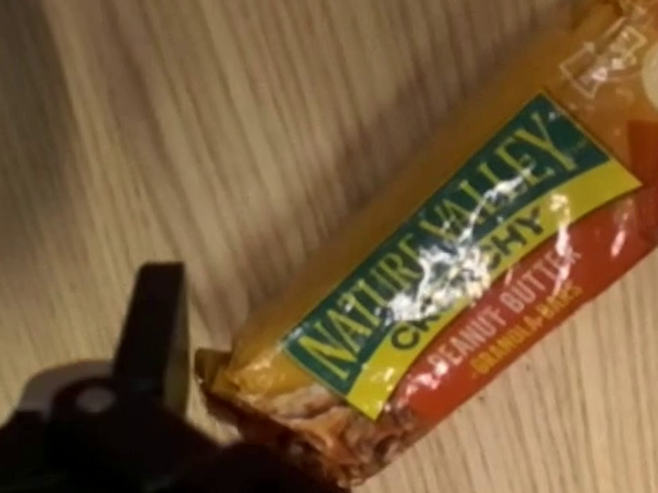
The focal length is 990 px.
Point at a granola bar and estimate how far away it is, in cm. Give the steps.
Location: (464, 274)
Edge pixels: (432, 137), (573, 311)
Span in the image = sqrt((573 - 432)**2 + (311 - 137)**2) = 224 px
True span ~ 4.1 cm
Distance = focal length * true span / span in the image = 990 * 4.1 / 224 = 18.1 cm
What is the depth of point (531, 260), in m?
0.17
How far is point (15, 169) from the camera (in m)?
0.20
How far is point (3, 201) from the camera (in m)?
0.20
